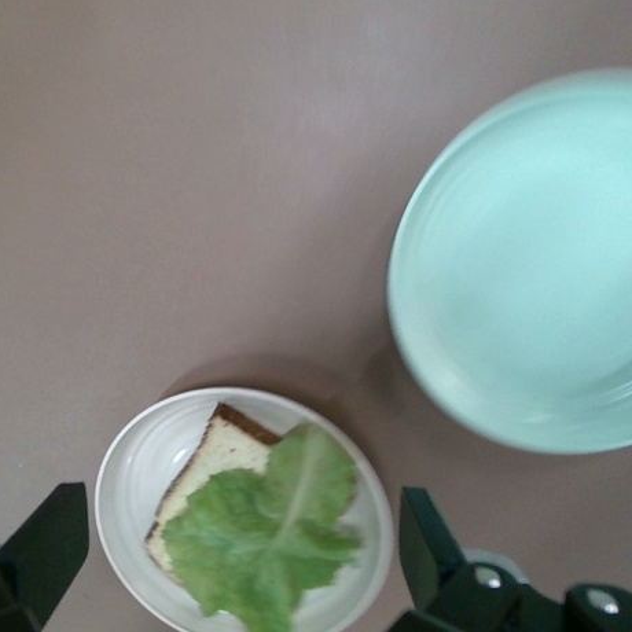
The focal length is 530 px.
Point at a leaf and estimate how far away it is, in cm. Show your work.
Position in the image: (254, 542)
Opposite edges: (217, 474), (327, 584)
Span in the image = sqrt((327 - 217)^2 + (584 - 474)^2) = 156 px
Actual span: about 10.5 cm
Depth = focal length * actual span / span in the image = 530 * 10.5 / 156 = 35.7 cm
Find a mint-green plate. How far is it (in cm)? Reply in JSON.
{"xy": [553, 282], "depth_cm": 30.1}
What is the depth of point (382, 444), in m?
0.345
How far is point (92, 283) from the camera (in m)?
0.351
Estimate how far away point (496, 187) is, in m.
0.293
